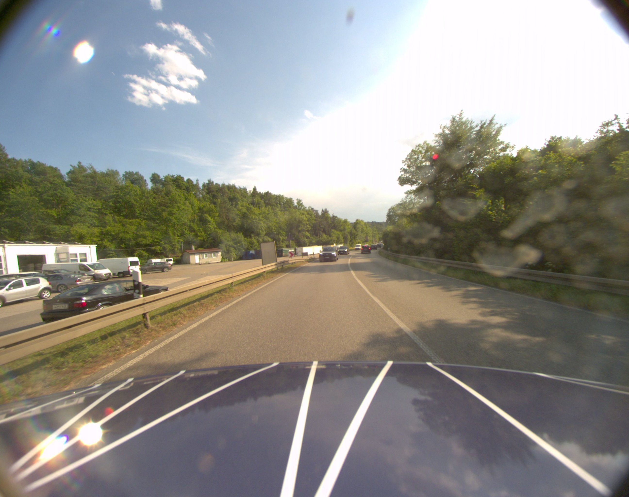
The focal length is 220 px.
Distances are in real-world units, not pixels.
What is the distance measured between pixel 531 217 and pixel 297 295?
37.7 ft

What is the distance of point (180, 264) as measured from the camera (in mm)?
54188

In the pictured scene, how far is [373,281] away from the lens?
1039 cm

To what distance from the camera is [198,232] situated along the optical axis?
66566mm

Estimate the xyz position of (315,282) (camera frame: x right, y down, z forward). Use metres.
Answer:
(-0.01, 1.51, 10.67)

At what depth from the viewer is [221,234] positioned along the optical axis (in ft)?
225

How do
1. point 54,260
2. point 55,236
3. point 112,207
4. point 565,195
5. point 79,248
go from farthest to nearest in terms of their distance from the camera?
point 112,207, point 55,236, point 79,248, point 54,260, point 565,195

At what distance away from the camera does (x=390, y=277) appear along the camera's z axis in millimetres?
11497

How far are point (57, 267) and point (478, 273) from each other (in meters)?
36.4

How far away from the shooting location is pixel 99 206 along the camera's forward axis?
53.9m

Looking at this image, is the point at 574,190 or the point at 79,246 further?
the point at 79,246

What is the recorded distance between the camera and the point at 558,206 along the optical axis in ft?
33.2

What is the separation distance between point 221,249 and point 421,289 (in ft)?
203

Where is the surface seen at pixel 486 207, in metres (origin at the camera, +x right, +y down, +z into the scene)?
(9.37, -2.40, 12.14)

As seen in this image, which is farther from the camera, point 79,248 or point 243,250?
point 243,250

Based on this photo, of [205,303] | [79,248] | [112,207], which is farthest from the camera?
[112,207]

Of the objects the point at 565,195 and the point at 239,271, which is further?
the point at 239,271

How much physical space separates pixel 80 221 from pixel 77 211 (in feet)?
8.45

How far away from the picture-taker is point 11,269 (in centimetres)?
2057

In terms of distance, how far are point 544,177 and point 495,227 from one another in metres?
3.00

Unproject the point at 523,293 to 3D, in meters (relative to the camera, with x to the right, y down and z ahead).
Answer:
(6.27, 1.29, 6.68)

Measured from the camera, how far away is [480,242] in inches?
432

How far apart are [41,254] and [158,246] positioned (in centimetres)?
3491
